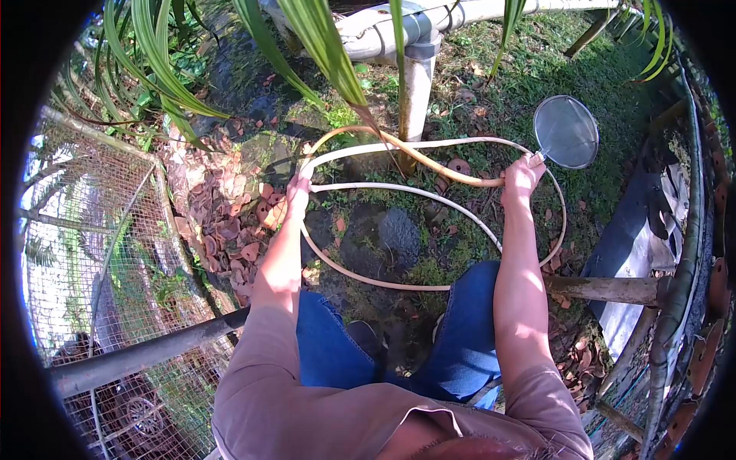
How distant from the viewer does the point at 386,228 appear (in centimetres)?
75.7

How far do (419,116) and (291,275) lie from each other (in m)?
0.420

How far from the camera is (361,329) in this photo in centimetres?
73.3

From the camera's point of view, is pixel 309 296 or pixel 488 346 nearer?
pixel 488 346

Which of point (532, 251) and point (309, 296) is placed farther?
point (309, 296)

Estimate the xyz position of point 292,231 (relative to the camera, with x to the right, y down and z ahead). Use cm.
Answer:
(-20.0, -0.9, 50.2)

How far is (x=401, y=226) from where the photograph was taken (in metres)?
0.760

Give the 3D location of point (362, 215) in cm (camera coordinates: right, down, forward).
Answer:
(-6.4, -6.6, 76.7)

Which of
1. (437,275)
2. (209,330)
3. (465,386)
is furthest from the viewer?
(437,275)

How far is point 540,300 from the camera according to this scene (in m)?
0.304

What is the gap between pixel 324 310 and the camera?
0.471 meters

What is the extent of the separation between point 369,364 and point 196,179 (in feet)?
3.348

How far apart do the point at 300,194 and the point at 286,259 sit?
192 mm

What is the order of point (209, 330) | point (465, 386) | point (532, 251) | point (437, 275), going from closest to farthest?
point (532, 251) → point (465, 386) → point (209, 330) → point (437, 275)

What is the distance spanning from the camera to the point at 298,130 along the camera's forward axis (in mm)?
810

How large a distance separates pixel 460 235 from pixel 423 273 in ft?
0.596

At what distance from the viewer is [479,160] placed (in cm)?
79.0

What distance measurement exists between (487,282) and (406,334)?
0.434 metres

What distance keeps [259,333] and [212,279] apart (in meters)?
0.807

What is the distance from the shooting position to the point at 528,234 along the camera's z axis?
1.145ft

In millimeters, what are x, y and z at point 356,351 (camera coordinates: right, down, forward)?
(-54, 246, 454)

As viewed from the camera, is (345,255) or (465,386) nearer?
(465,386)

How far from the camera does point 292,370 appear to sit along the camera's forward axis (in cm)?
24.3
